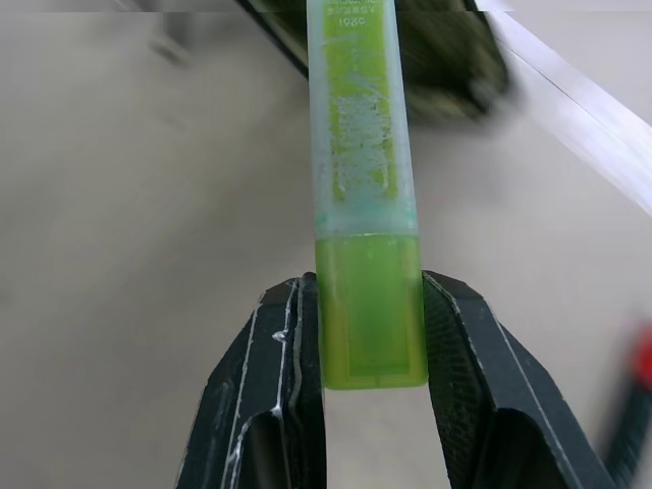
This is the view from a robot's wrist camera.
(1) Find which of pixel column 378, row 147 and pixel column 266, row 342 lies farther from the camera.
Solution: pixel column 378, row 147
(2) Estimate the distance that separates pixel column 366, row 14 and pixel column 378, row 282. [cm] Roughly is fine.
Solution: 7 cm
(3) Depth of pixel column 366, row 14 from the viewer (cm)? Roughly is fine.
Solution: 10 cm
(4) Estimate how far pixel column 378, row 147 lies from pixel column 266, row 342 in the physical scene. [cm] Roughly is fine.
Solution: 5 cm
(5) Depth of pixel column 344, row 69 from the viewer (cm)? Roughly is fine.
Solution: 10 cm
